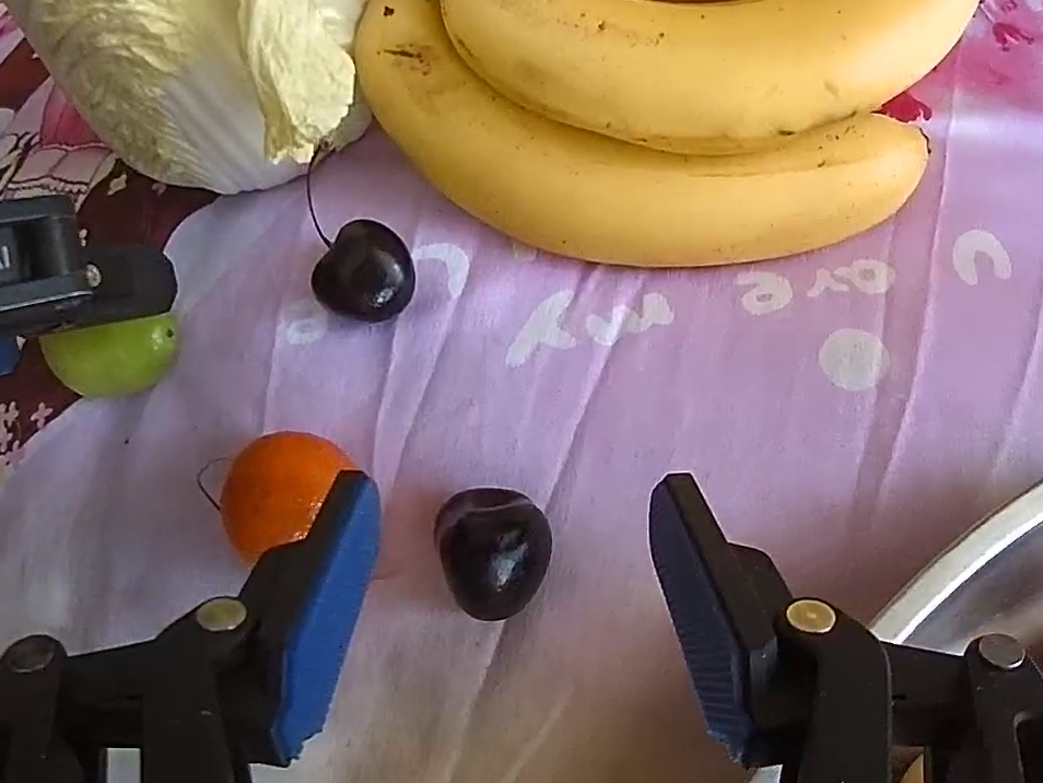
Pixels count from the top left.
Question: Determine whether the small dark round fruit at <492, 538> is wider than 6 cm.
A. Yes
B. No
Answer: B. No

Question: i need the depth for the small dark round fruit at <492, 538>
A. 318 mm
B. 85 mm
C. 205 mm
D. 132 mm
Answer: D. 132 mm

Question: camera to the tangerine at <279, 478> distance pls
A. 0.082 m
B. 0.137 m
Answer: B. 0.137 m

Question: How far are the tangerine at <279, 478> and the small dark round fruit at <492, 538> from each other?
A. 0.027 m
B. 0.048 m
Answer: B. 0.048 m

